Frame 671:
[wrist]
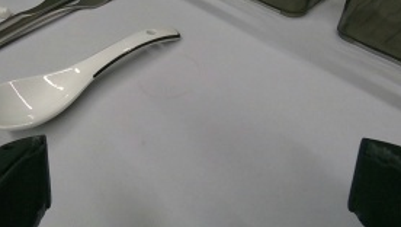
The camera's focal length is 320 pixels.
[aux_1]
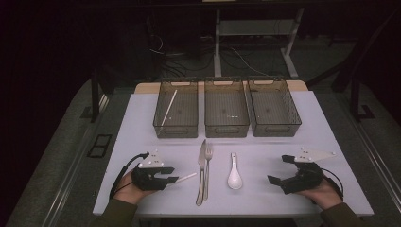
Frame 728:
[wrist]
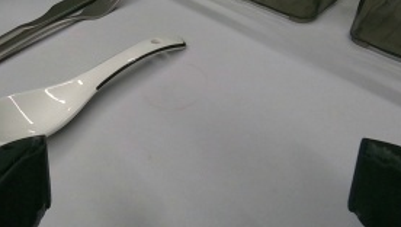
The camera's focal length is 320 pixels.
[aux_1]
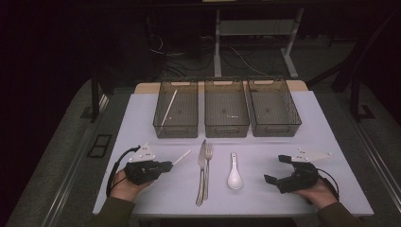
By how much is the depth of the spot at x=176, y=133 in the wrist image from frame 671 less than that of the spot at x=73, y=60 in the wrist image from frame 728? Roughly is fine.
4 centimetres
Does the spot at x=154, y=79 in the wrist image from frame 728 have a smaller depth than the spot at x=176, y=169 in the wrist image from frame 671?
Nope
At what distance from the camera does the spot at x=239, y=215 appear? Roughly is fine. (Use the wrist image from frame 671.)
14 centimetres
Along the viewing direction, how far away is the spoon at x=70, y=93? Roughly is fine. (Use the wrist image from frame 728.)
18 centimetres
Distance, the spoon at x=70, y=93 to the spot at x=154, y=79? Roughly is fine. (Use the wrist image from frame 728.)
5 centimetres
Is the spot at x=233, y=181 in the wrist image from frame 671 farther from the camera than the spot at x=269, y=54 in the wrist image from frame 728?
Nope
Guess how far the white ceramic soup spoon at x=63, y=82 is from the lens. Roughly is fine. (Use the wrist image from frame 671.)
18 centimetres
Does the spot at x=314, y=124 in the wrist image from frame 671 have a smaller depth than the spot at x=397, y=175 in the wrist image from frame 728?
Nope
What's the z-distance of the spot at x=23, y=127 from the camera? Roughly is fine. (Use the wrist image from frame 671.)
17 centimetres
